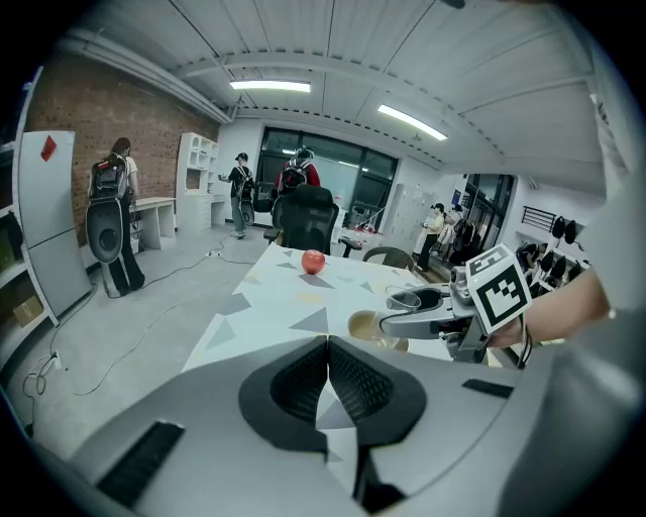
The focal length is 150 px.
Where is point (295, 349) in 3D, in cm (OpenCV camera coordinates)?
(-1.8, 5.4, 8.3)

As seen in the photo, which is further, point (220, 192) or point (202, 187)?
point (220, 192)

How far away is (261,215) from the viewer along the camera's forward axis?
357.9 centimetres

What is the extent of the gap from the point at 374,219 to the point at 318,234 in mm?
3089

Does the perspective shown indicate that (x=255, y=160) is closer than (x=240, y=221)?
No

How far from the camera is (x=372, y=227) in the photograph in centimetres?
400.8

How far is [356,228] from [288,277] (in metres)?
3.569

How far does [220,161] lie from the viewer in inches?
114.72

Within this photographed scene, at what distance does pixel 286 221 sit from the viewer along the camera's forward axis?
4.097 ft

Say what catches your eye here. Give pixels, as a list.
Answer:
- glass (406,300)

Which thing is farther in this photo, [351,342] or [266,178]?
[266,178]

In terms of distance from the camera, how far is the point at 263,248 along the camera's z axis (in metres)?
2.532

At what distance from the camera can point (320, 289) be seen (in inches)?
17.12

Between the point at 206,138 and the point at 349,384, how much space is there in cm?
413.5

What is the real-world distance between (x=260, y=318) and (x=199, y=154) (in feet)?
12.400

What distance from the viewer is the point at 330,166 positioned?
3461 millimetres

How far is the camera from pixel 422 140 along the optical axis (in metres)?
2.500

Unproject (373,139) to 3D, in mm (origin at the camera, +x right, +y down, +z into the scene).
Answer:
(1124, -2839, 2939)
